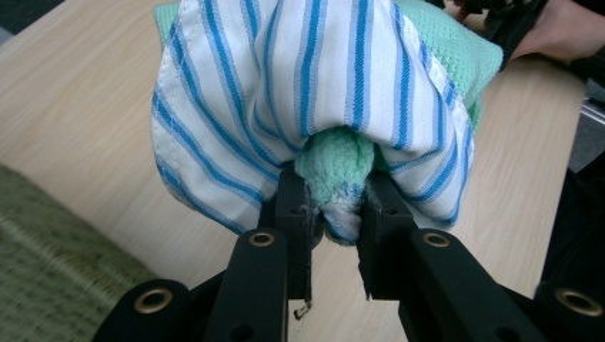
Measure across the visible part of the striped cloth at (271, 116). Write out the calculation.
True span ≈ 9.2 cm
Edge pixels: (153, 116), (467, 116)
Span in pixels = 467 - 153 = 314 px
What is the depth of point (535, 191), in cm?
32.9
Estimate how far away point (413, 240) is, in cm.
7.1
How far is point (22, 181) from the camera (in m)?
0.26
